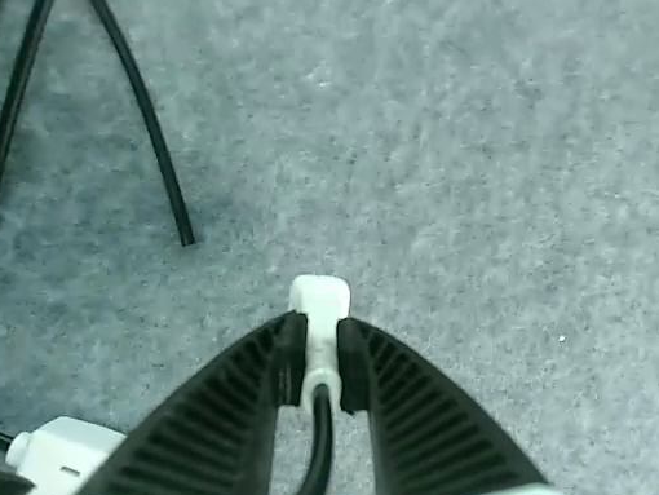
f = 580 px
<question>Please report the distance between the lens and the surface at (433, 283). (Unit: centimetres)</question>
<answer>20.5 cm.</answer>
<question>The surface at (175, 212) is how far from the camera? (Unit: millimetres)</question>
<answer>209 mm.</answer>
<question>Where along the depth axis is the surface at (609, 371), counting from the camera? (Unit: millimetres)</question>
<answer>200 mm.</answer>
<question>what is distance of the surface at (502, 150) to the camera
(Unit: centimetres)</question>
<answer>20.0 cm.</answer>
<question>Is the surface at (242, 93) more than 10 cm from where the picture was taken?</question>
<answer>Yes.</answer>
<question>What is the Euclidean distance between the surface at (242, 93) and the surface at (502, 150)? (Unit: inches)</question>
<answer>3.7 in.</answer>
